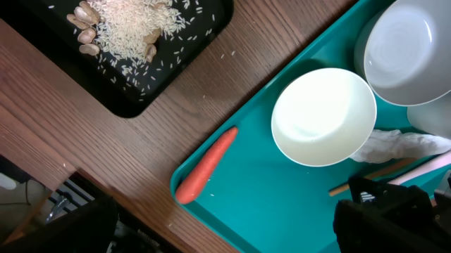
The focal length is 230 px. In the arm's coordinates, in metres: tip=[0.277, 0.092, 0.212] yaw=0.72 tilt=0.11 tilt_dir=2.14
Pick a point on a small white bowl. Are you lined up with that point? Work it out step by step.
Small white bowl: at (323, 119)
Where the gripper would land: (223, 95)
Gap right in the picture ≈ 0.131 m
Gap up in the picture ≈ -0.028 m
Picture right, in the arm's axes = (cos(yaw), sin(yaw)) = (cos(0.72), sin(0.72)) = (0.752, 0.659)
Picture up, in the arm's axes = (-sin(yaw), cos(yaw)) = (-0.659, 0.752)
Move = gap right · picture right + gap up · picture up = 0.131 · (0.752, 0.659) + (-0.028) · (-0.659, 0.752) = (0.117, 0.065) m
Target = tip + move = (0.277, 0.092) + (0.117, 0.065) = (0.394, 0.157) m
Distance to move = √(0.117² + 0.065²) = 0.134 m
Lined up (within 0.02 m)? 0.134 ≥ 0.02, so no
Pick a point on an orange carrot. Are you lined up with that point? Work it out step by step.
Orange carrot: at (192, 186)
Where the gripper would land: (223, 95)
Gap right in the picture ≈ -0.042 m
Gap up in the picture ≈ -0.121 m
Picture right, in the arm's axes = (cos(yaw), sin(yaw)) = (cos(0.72), sin(0.72)) = (0.752, 0.659)
Picture up, in the arm's axes = (-sin(yaw), cos(yaw)) = (-0.659, 0.752)
Move = gap right · picture right + gap up · picture up = -0.042 · (0.752, 0.659) + (-0.121) · (-0.659, 0.752) = (0.048, -0.119) m
Target = tip + move = (0.277, 0.092) + (0.048, -0.119) = (0.325, -0.027) m
Distance to move = √(0.048² + (-0.119)²) = 0.128 m
Lined up (within 0.02 m)? 0.128 ≥ 0.02, so no
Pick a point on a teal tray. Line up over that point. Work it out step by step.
Teal tray: at (268, 211)
Where the gripper would land: (223, 95)
Gap right in the picture ≈ 0.074 m
Gap up in the picture ≈ -0.186 m
Picture right, in the arm's axes = (cos(yaw), sin(yaw)) = (cos(0.72), sin(0.72)) = (0.752, 0.659)
Picture up, in the arm's axes = (-sin(yaw), cos(yaw)) = (-0.659, 0.752)
Move = gap right · picture right + gap up · picture up = 0.074 · (0.752, 0.659) + (-0.186) · (-0.659, 0.752) = (0.178, -0.091) m
Target = tip + move = (0.277, 0.092) + (0.178, -0.091) = (0.455, 0.001) m
Distance to move = √(0.178² + (-0.091)²) = 0.200 m
Lined up already (within 0.02 m)? 0.200 ≥ 0.02, so no
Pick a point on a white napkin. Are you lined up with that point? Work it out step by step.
White napkin: at (389, 145)
Where the gripper would land: (223, 95)
Gap right in the picture ≈ 0.226 m
Gap up in the picture ≈ -0.061 m
Picture right, in the arm's axes = (cos(yaw), sin(yaw)) = (cos(0.72), sin(0.72)) = (0.752, 0.659)
Picture up, in the arm's axes = (-sin(yaw), cos(yaw)) = (-0.659, 0.752)
Move = gap right · picture right + gap up · picture up = 0.226 · (0.752, 0.659) + (-0.061) · (-0.659, 0.752) = (0.210, 0.103) m
Target = tip + move = (0.277, 0.092) + (0.210, 0.103) = (0.487, 0.195) m
Distance to move = √(0.210² + 0.103²) = 0.234 m
Lined up (within 0.02 m)? 0.234 ≥ 0.02, so no
